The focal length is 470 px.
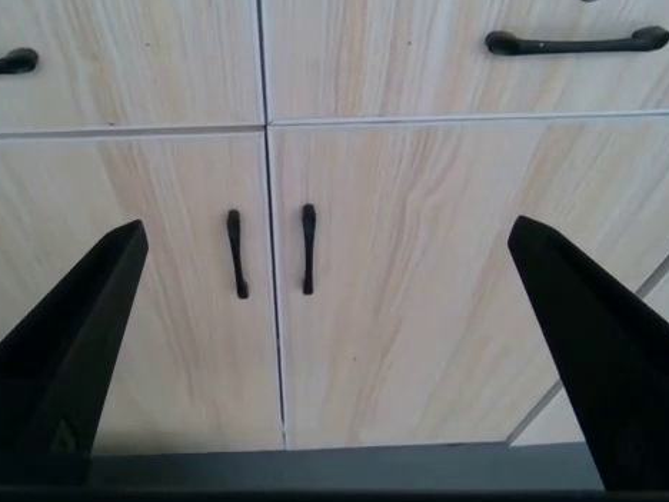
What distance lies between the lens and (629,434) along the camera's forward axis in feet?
0.27

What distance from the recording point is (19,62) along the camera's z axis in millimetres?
292

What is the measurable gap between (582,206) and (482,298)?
153 mm

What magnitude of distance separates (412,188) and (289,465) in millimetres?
699

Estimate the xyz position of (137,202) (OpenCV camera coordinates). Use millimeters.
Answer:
(-173, -43, 402)

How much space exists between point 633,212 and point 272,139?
1.297 ft

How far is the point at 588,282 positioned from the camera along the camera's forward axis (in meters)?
0.10

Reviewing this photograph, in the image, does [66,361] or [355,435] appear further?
[355,435]

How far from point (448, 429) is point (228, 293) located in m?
0.57

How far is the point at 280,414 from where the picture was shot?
760 mm

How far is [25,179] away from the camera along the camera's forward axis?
0.37m

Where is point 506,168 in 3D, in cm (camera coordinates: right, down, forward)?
(15.8, -7.7, 44.6)

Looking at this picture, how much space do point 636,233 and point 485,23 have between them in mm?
337

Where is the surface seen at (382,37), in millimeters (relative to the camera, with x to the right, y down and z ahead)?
(34, -152, 337)

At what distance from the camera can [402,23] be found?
0.33m

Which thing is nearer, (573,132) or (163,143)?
(163,143)

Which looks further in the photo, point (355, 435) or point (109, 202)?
point (355, 435)

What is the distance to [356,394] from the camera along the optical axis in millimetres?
728

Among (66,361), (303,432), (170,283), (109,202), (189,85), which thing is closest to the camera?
(66,361)

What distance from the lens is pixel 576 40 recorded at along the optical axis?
0.36 meters

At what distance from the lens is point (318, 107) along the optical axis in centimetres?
36.4

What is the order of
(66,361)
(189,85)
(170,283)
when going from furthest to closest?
(170,283) → (189,85) → (66,361)

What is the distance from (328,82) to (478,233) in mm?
241
